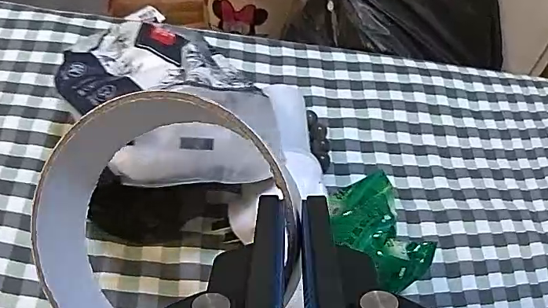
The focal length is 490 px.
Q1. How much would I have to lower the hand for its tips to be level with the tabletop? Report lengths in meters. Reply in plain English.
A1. The drop is 0.120 m.

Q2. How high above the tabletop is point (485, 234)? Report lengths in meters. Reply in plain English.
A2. It's 0.000 m up.

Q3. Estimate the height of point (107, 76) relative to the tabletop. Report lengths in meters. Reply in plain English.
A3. It's 0.066 m up.

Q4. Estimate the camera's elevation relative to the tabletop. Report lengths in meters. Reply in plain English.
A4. It's 0.233 m up.

